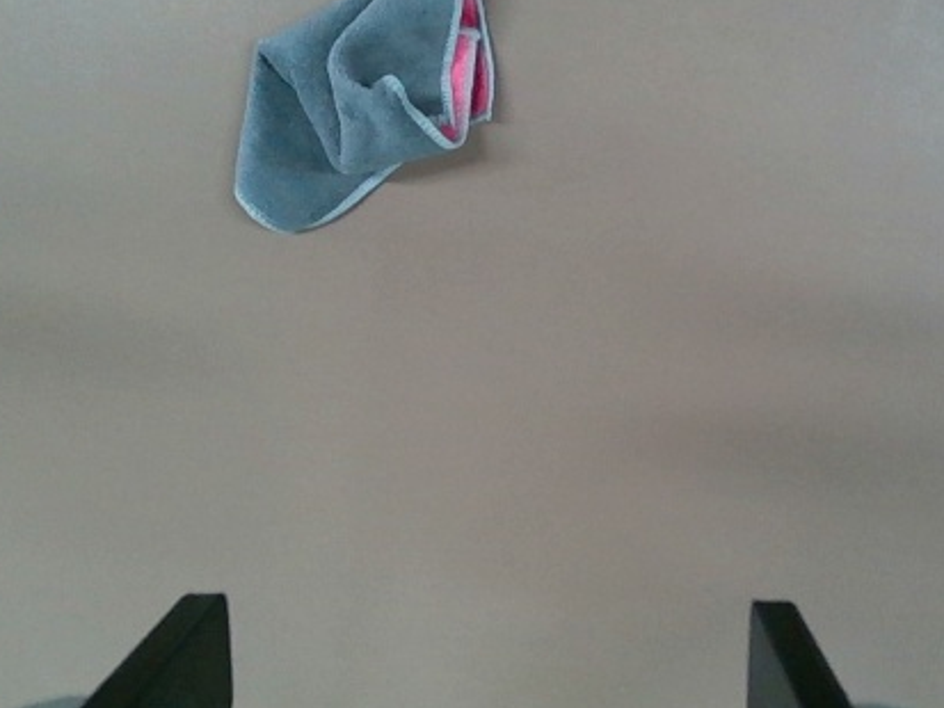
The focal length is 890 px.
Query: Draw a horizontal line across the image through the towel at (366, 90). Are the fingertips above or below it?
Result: Below
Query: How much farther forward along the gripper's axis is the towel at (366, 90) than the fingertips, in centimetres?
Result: Approx. 31.0 centimetres
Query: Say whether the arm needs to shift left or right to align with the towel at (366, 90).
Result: Left
